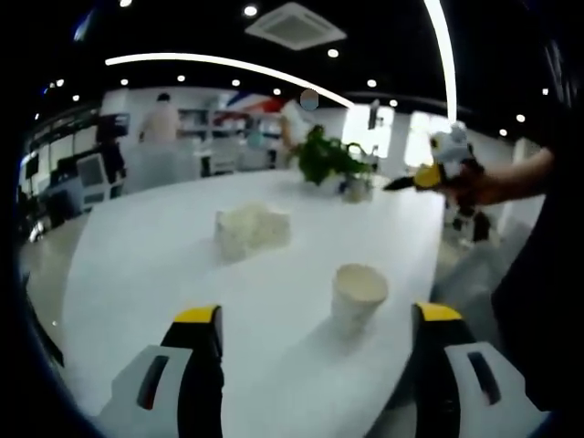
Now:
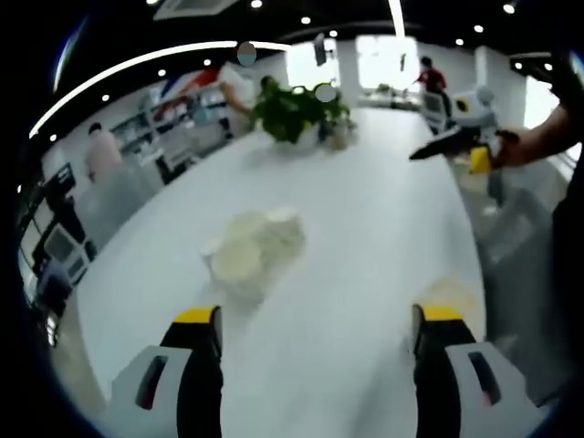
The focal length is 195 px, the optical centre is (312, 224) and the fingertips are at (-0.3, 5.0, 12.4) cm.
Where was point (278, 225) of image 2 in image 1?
[275, 217]
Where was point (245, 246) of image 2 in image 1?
[247, 216]
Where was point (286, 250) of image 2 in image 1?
[274, 239]
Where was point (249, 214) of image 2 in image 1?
[259, 206]
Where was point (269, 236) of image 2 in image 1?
[265, 222]
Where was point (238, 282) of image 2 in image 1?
[231, 232]
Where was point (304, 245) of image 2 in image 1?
[289, 242]
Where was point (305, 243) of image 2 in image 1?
[290, 240]
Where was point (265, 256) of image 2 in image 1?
[257, 235]
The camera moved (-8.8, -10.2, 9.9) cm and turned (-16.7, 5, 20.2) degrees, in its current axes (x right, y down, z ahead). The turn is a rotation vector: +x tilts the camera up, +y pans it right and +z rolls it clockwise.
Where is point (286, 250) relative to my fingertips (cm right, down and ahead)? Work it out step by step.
In image 1: (274, 239)
Lens distortion: small
Corrected for the turn = (274, 239) rotated by (16.7, -5, -20.2) degrees = (253, 198)
Disparity in y = 198 − 250 = -52 px
Pixels from centre = 198 − 224 = -26 px
Depth = (focal length × move down − pixels from centre × move ahead) / disparity = (195 × (-10.2) − (-26) × 9.9) / (-52) = (-1989 − (-257.4)) / (-52) = -1731.6 / (-52) = 33.3 cm
Right of the camera = (x − centre x) × depth / focal length = (286 − 312) × 33.3 / 195 = -4.4 cm
Down from the camera = (y − centre y) × depth / focal length = (250 − 224) × 33.3 / 195 = 4.4 cm
Offset = (right, down, depth) − fingertips = (-4.4, 4.4, 33.3) − (-0.3, 5.0, 12.4) = (-4.1, -0.6, 20.9) cm
Between the fingers? no
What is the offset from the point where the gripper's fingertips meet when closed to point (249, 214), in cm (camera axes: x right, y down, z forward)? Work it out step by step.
In image 1: (259, 206)
Lens distortion: small
Corrected for the turn = (259, 206) rotated by (16.7, -5, -20.2) degrees = (223, 170)
Disparity in y = 170 − 214 = -44 px
Pixels from centre = 170 − 224 = -54 px
Depth = (focal length × move down − pixels from centre × move ahead) / disparity = (195 × (-10.2) − (-54) × 9.9) / (-44) = (-1989 − (-534.6)) / (-44) = -1454.4 / (-44) = 33.1 cm
Right of the camera ≈ -11.1 cm
Down from the camera ≈ -1.7 cm
Offset = (right, down, depth) − fingertips = (-11.1, -1.7, 33.1) − (-0.3, 5.0, 12.4) = (-10.8, -6.7, 20.7) cm
Between the fingers? no
